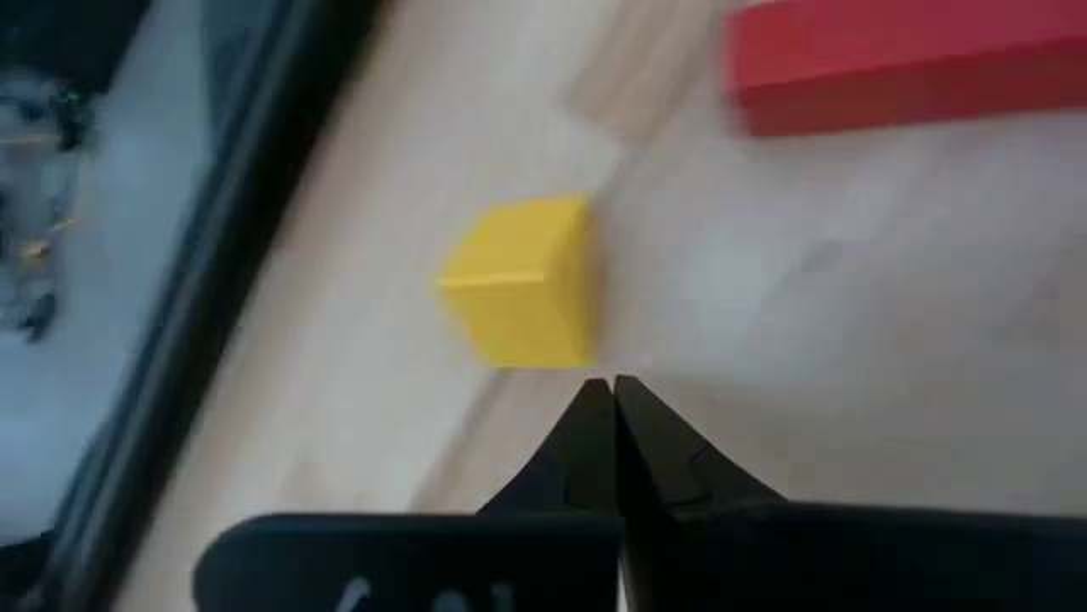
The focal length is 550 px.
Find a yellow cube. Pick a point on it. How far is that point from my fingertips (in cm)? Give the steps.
Where the fingertips would meet: at (601, 404), depth ≈ 10.9 cm
Yellow cube: at (523, 279), depth ≈ 12.1 cm
Ahead = object depth − fingertip depth = 12.1 − 10.9 = 1.2 cm
Right of the fingertips ≈ -1.6 cm
Down from the fingertips ≈ -2.5 cm
Total distance = √(ahead² + right² + down²) = √(1.2² + (-1.6)² + (-2.5)²) = 3.2 cm
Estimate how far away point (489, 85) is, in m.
0.162
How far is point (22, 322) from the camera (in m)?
2.219
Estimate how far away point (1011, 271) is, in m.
0.100
